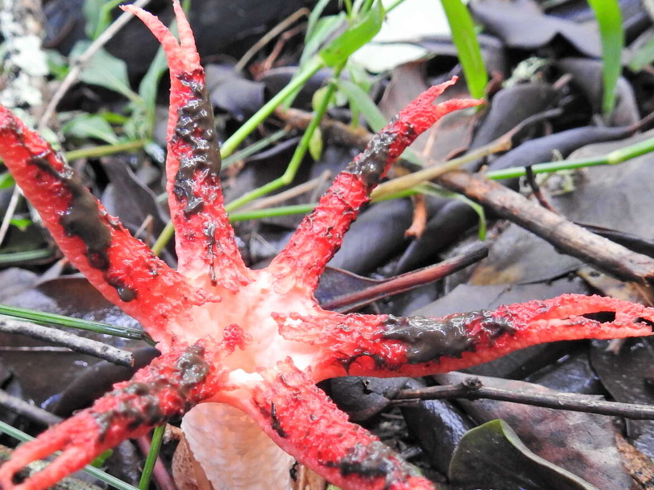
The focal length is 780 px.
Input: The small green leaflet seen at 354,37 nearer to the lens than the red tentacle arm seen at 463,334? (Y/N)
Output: N
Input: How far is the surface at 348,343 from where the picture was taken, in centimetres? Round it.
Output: 12 centimetres
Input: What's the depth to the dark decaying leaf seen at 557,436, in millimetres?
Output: 145 millimetres
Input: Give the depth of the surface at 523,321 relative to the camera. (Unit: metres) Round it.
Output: 0.12 metres
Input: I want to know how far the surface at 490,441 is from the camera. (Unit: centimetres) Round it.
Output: 14 centimetres
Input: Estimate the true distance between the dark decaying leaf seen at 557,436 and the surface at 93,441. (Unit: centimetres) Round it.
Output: 9 centimetres
